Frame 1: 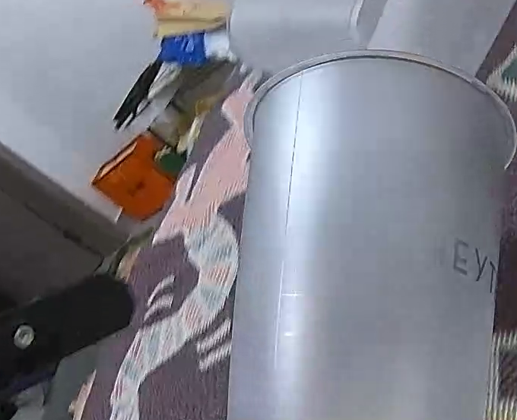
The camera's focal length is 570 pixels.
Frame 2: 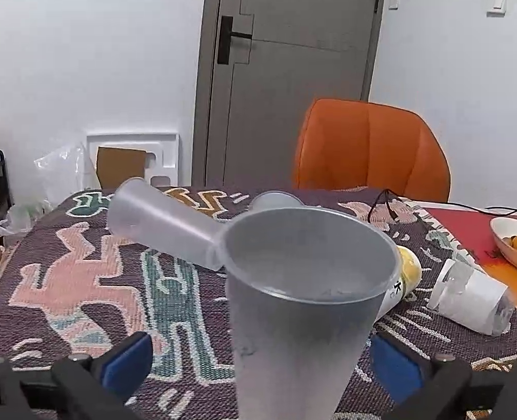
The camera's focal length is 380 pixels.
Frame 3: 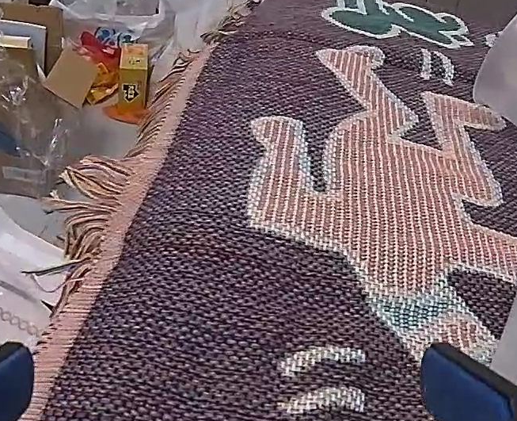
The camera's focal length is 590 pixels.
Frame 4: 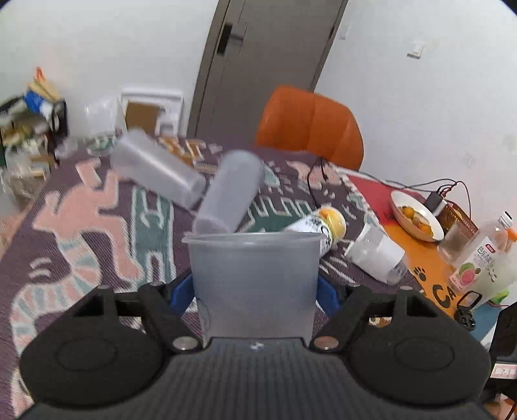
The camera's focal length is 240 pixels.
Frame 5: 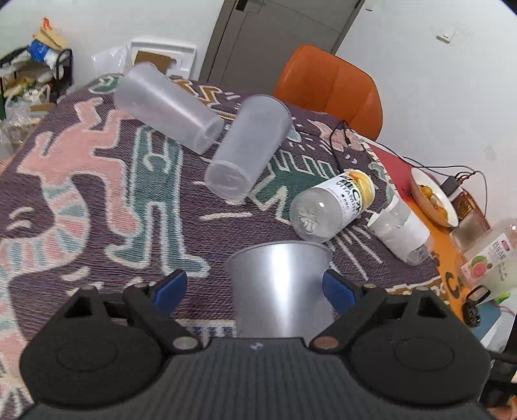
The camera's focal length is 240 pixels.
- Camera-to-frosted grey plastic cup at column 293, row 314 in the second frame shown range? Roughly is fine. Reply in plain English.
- Somewhere near 14 cm.
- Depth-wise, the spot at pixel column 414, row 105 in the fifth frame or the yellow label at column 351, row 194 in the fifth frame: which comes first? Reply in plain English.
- The closer one is the yellow label at column 351, row 194 in the fifth frame.
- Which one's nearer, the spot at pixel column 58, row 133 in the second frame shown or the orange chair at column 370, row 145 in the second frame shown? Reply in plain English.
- The orange chair at column 370, row 145 in the second frame shown is closer to the camera.
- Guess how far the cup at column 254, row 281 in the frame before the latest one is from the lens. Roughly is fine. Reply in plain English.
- It's roughly 10 cm from the lens.
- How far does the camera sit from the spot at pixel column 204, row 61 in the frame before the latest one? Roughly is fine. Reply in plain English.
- Looks like 132 cm.
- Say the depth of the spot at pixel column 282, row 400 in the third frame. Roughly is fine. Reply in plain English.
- Roughly 19 cm from the viewpoint.
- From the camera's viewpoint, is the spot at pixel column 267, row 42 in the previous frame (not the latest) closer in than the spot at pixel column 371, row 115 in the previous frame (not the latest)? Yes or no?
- no
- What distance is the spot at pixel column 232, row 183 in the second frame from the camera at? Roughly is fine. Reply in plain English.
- The depth is 191 cm.
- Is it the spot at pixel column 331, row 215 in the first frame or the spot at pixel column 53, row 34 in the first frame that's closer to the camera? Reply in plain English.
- The spot at pixel column 331, row 215 in the first frame, I think.
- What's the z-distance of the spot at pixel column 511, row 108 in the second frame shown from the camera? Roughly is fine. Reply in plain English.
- Estimated at 97 cm.
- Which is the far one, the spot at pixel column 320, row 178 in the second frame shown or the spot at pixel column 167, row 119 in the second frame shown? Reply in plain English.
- It would be the spot at pixel column 167, row 119 in the second frame shown.
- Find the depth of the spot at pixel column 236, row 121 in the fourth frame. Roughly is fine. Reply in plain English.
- I'd say 167 cm.
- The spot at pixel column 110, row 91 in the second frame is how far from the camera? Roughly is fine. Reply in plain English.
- Roughly 160 cm.
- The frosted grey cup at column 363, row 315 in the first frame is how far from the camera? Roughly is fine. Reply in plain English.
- The camera is 11 cm from the frosted grey cup at column 363, row 315 in the first frame.
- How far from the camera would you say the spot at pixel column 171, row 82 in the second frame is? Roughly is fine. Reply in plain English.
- It's 166 cm away.
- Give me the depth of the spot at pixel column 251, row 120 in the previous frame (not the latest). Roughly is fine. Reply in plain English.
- Estimated at 169 cm.
